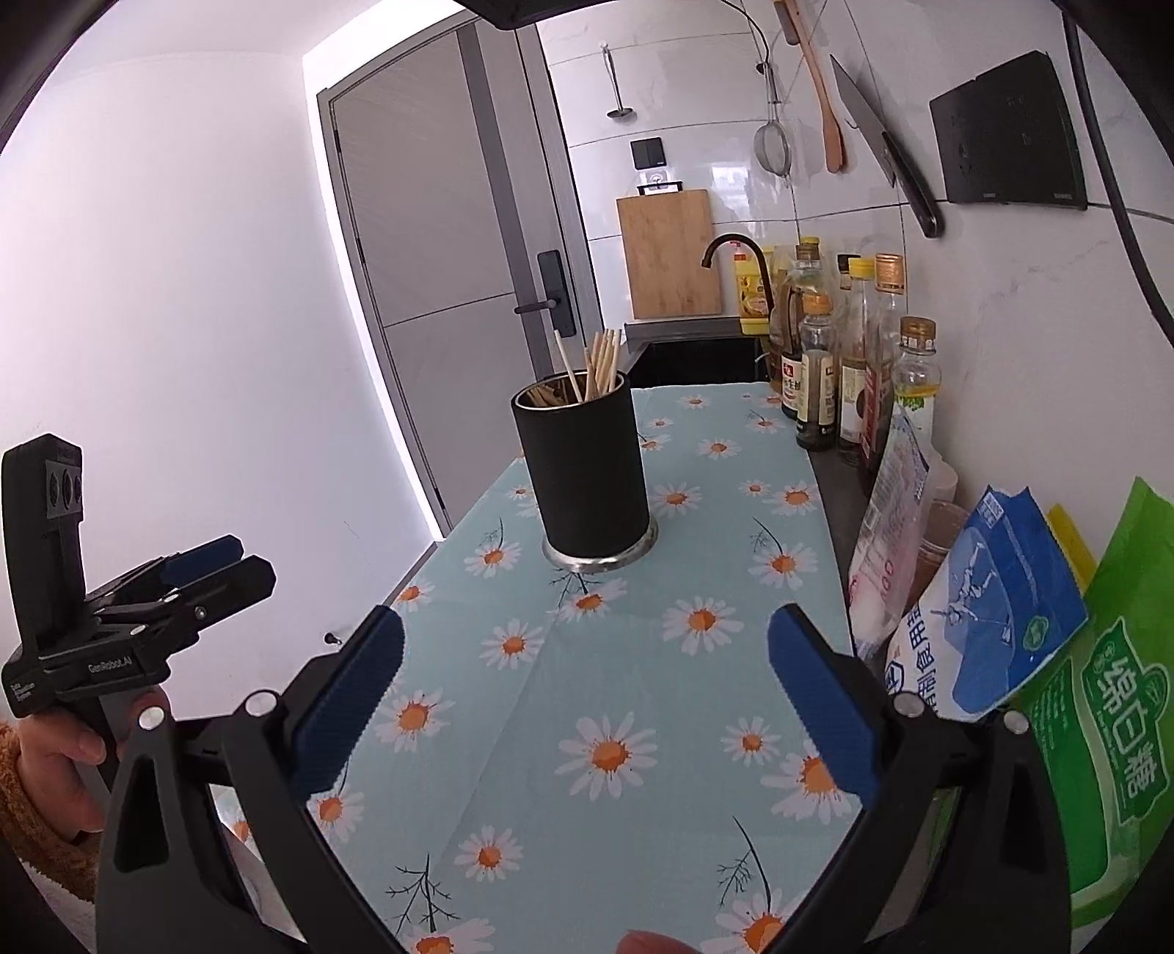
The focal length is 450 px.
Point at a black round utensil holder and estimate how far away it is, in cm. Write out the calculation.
Location: (580, 452)
Edge pixels: (531, 478), (641, 461)
Span in pixels = sqrt((641 - 531)^2 + (478 - 461)^2) = 111 px
Physical span ≈ 10.0 cm
Depth = focal length * physical span / span in pixels = 450 * 10.0 / 111 = 40.5 cm
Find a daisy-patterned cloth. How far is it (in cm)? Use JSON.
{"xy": [585, 759], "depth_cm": 25.4}
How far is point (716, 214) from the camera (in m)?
1.019
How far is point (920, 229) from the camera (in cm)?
28.4
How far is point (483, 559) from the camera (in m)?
0.471
